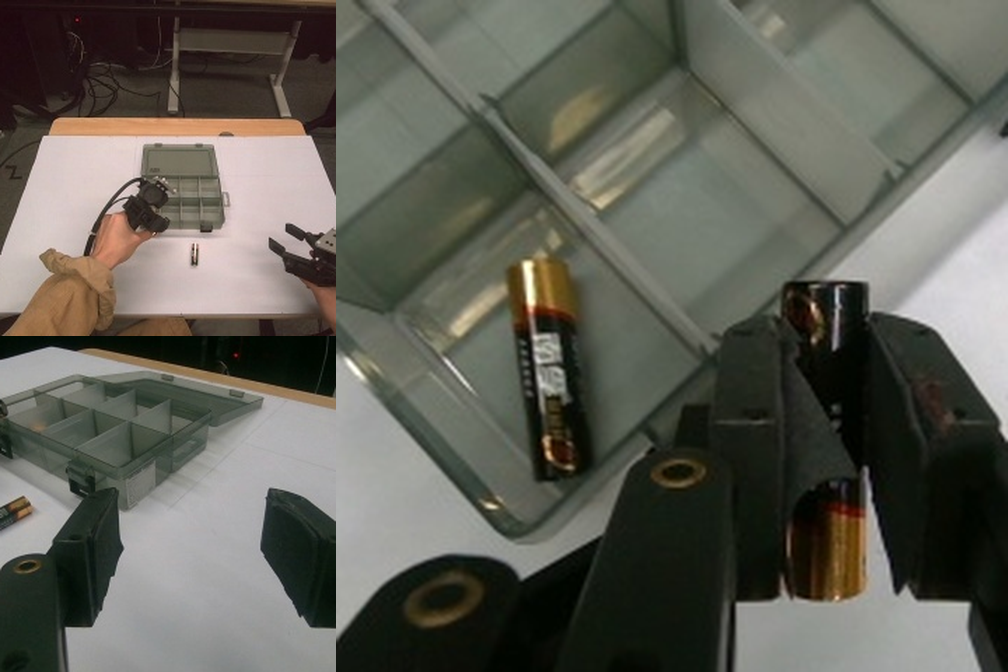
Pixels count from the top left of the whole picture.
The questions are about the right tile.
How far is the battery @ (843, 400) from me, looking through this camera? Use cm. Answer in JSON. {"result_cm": 10.7}
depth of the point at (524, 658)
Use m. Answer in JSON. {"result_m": 0.063}
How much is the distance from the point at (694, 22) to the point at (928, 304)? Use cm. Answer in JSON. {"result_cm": 11.6}
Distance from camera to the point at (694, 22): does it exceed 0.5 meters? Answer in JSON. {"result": false}
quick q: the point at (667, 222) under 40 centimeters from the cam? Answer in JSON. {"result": true}
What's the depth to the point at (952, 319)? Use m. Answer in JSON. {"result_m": 0.200}
